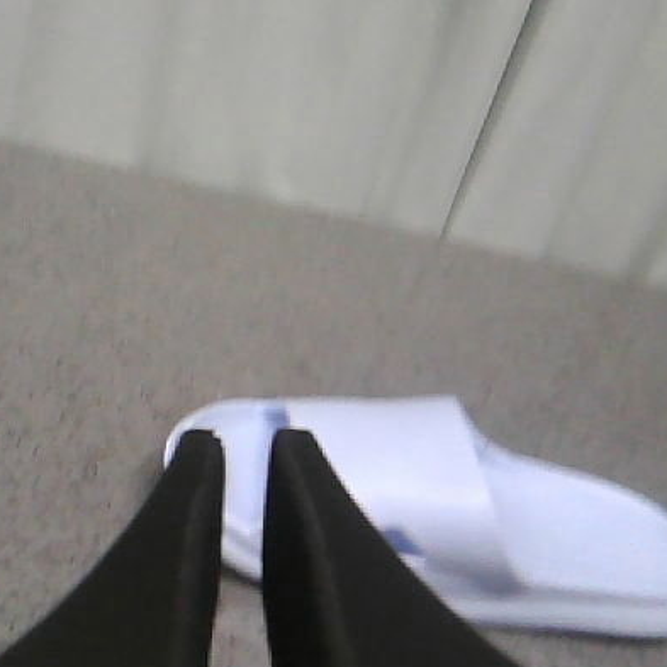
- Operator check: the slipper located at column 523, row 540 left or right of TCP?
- Right.
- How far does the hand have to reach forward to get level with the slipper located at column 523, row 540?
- 187 millimetres.
